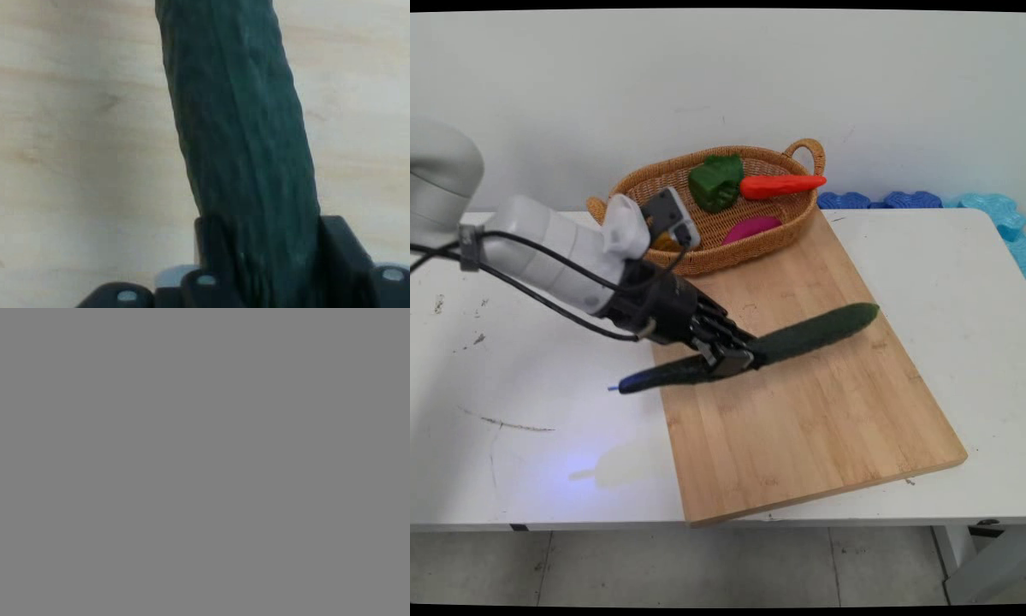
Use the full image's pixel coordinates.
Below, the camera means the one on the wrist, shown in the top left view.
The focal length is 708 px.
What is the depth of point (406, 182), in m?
0.339
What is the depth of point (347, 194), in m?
0.329
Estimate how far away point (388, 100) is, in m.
0.361
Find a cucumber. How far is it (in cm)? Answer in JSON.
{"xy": [230, 95], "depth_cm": 18.8}
